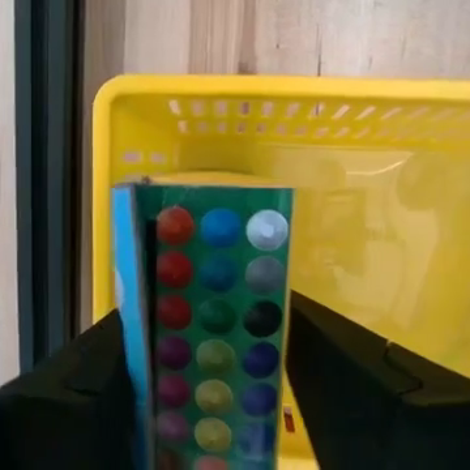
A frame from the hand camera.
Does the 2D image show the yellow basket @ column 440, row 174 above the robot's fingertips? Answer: Yes
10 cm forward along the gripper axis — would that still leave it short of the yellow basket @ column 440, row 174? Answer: No
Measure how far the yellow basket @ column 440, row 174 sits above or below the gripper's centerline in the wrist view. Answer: 2.4 cm up
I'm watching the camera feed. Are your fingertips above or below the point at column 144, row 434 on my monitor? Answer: Above
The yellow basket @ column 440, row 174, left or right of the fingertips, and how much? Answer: 9.0 cm right
